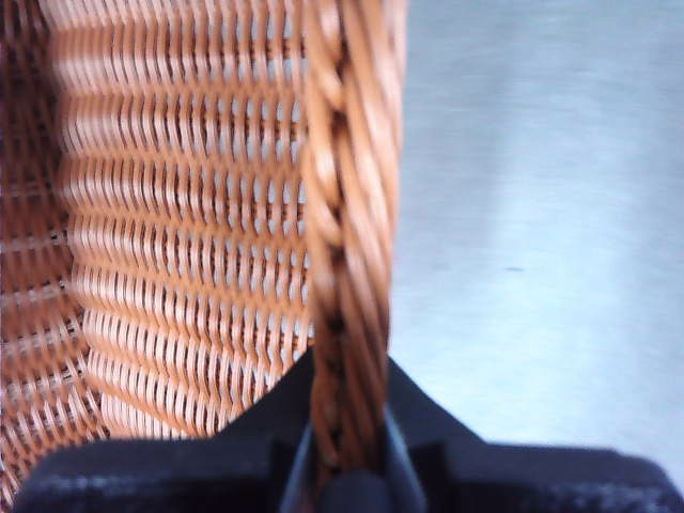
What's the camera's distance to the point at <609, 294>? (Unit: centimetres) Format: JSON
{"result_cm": 34.7}
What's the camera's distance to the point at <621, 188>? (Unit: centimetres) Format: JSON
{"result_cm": 34.3}
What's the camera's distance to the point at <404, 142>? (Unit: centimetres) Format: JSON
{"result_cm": 34.6}
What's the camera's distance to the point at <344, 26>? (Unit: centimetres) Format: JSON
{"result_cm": 7.5}
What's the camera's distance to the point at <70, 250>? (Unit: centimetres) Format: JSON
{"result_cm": 23.0}
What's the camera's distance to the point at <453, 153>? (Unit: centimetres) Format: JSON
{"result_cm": 34.5}
